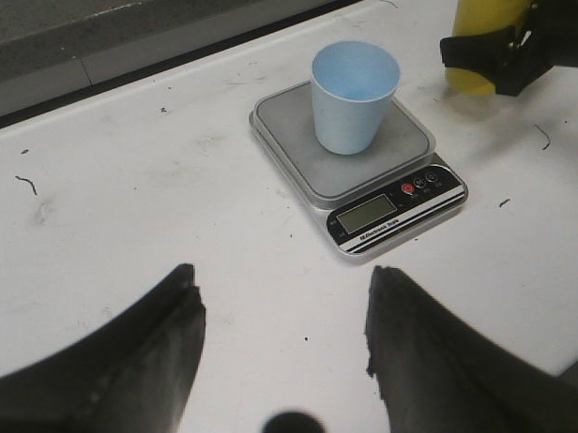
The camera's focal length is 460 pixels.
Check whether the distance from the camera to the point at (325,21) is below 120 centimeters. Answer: Yes.
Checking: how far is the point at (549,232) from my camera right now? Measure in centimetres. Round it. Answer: 44 centimeters.
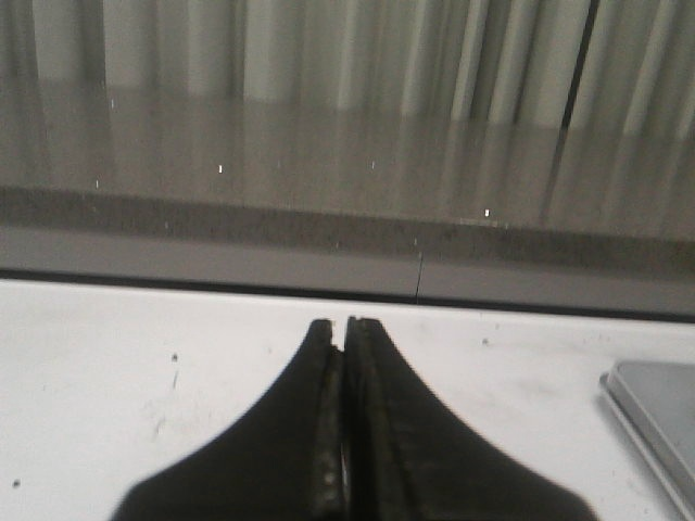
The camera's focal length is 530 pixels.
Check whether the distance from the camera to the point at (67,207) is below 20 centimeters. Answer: No.
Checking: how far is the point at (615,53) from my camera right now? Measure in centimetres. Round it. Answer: 110 centimeters.
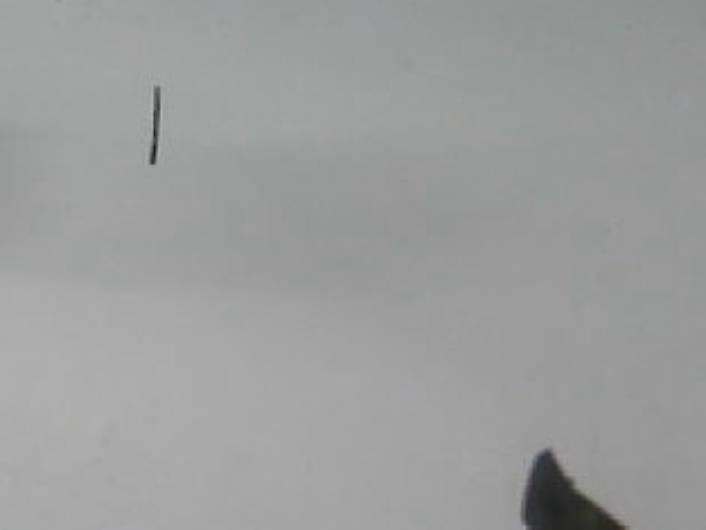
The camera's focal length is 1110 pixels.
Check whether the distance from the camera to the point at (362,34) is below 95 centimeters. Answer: Yes.
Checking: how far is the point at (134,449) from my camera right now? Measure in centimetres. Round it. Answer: 34 centimeters.
